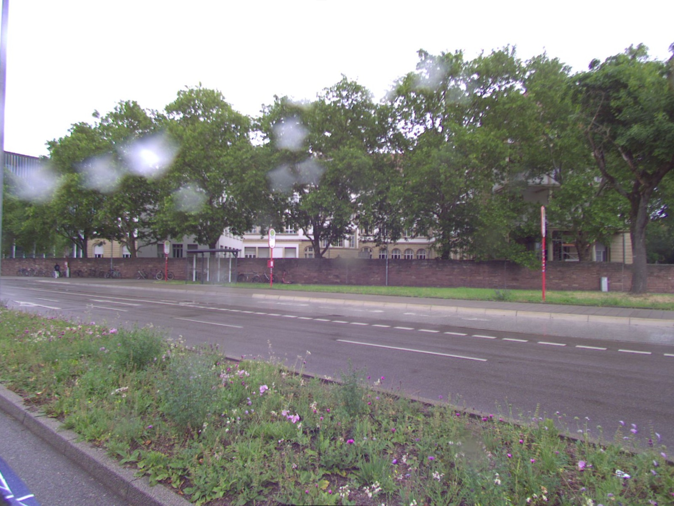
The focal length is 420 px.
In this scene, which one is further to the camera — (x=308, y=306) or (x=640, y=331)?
(x=308, y=306)

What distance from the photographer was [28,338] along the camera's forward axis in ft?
22.2

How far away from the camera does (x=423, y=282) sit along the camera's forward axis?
35.7 meters

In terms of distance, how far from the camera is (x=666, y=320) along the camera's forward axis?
1154 cm

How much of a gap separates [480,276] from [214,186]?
23334 millimetres

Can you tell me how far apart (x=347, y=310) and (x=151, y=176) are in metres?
32.0

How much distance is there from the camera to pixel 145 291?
28.3 metres

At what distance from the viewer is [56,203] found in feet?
116

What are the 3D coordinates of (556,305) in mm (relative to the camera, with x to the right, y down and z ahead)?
(7855, 1838, 15335)

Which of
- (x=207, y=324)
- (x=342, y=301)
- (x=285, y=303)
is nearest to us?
(x=207, y=324)

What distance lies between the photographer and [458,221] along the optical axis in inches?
1512

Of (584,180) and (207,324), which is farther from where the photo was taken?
(584,180)

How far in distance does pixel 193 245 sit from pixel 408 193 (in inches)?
1330

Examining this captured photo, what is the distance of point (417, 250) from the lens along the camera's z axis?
73.4 metres

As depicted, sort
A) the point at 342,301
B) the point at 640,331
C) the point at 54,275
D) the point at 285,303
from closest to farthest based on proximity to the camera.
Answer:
the point at 640,331 < the point at 342,301 < the point at 285,303 < the point at 54,275

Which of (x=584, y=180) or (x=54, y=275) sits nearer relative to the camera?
(x=584, y=180)

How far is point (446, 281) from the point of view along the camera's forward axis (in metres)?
35.4

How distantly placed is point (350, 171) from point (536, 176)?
801 inches

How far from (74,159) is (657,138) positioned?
4278cm

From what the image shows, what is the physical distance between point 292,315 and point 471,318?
591cm

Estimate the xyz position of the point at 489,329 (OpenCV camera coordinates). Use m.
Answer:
(4.01, 1.97, 11.17)

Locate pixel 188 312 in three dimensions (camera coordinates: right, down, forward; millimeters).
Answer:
(-5030, 1968, 14106)

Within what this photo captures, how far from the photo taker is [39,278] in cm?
4925
